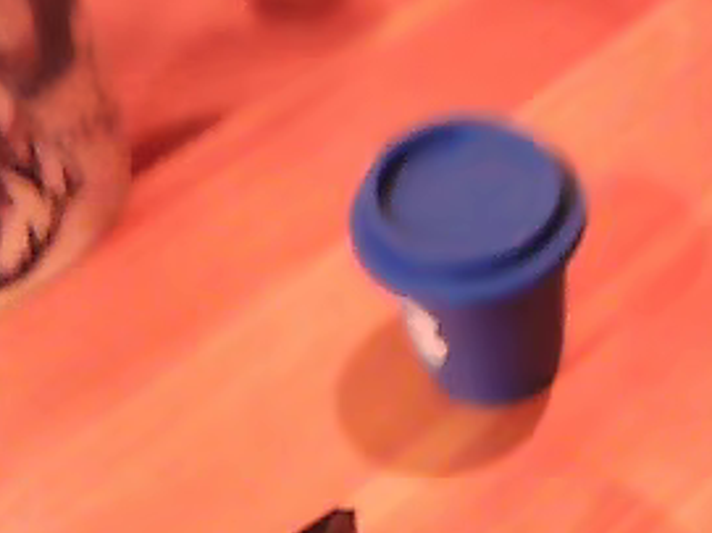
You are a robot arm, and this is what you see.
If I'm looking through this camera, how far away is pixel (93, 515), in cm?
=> about 20.2 centimetres
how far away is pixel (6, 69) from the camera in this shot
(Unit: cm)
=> about 20.9 centimetres
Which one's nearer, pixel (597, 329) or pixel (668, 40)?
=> pixel (597, 329)
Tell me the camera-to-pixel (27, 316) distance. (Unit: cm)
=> about 23.5 centimetres
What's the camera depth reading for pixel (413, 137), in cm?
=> about 18.5 centimetres
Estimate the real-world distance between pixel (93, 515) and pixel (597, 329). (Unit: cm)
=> about 8.9 centimetres
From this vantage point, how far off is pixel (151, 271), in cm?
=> about 23.7 centimetres
